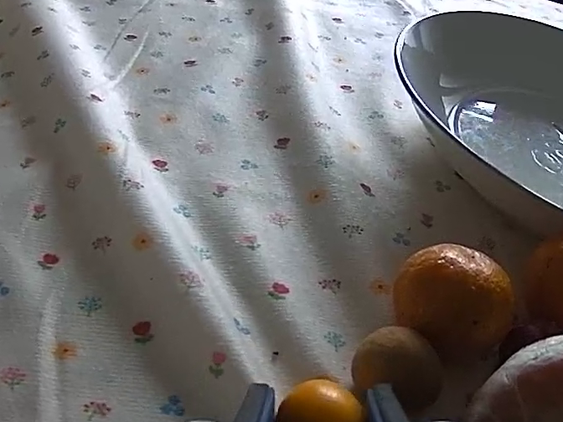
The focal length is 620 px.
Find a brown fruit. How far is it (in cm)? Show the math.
Position in the image: (399, 358)
Endpoints: (358, 347), (442, 385)
Span in pixels = sqrt((442 - 358)^2 + (385 - 347)^2) = 92 px
Physical span ≈ 2.8 cm
Distance from the camera = focal length * physical span / span in pixels = 620 * 2.8 / 92 = 18.9 cm
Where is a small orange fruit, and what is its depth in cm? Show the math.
Position in the image: (450, 290)
Endpoints: (405, 262), (503, 336)
Span in pixels = sqrt((503 - 405)^2 + (336 - 262)^2) = 123 px
Physical span ≈ 4.0 cm
Distance from the camera = focal length * physical span / span in pixels = 620 * 4.0 / 123 = 20.2 cm
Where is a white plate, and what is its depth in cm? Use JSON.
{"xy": [552, 124], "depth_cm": 33.5}
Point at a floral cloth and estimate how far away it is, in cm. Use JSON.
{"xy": [87, 185], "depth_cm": 22.5}
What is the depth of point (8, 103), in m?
0.265
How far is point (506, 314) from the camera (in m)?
0.192
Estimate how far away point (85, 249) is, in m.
0.210
